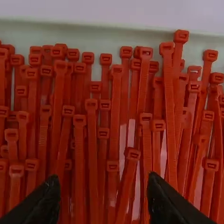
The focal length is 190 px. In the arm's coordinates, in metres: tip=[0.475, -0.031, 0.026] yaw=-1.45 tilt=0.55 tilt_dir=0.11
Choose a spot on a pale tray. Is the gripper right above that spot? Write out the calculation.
Pale tray: at (90, 33)
Where the gripper would land: (104, 168)
Gap right in the picture ≈ -0.010 m
Gap up in the picture ≈ 0.102 m
Picture right, in the arm's axes = (cos(yaw), sin(yaw)) = (cos(-1.45), sin(-1.45)) = (0.121, -0.993)
Picture up, in the arm's axes = (-sin(yaw), cos(yaw)) = (0.993, 0.121)
Move = gap right * picture right + gap up * picture up = -0.010 * (0.121, -0.993) + 0.102 * (0.993, 0.121) = (0.100, 0.022) m
New position = tip + move = (0.475, -0.031) + (0.100, 0.022) = (0.575, -0.009) m
Distance to move = sqrt(0.100^2 + 0.022^2) = 0.102 m
Lined up (within 0.02 m)? 0.102 >= 0.02, so no
